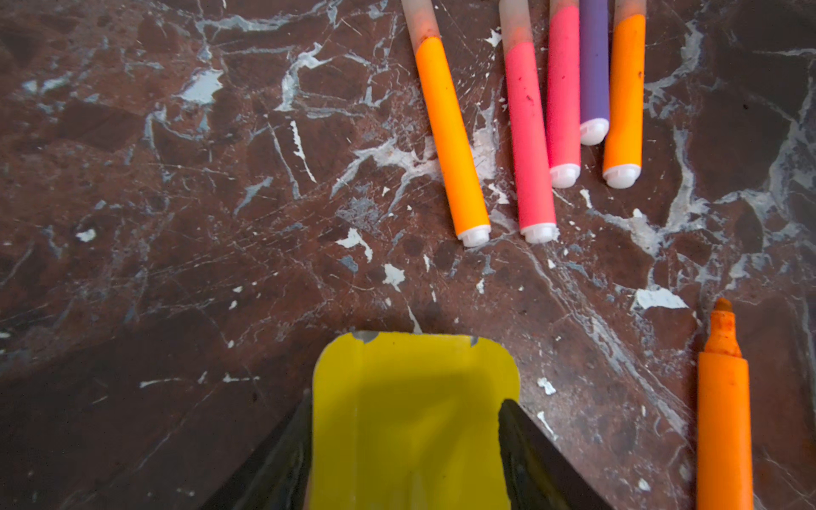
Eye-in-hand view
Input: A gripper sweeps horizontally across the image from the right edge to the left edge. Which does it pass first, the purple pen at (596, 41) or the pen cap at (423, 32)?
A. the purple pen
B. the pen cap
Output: A.
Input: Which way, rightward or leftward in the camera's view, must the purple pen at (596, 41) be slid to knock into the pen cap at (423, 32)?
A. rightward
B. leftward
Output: B.
